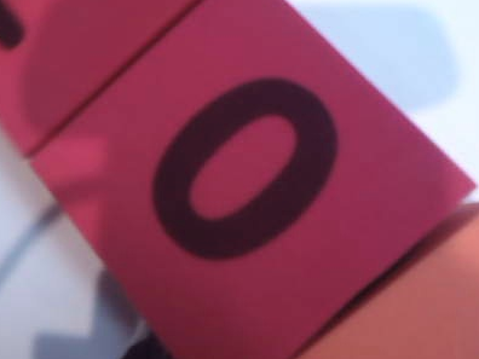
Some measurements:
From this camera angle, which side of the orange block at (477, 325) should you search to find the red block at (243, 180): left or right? left
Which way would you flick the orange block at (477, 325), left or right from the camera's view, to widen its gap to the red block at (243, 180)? right
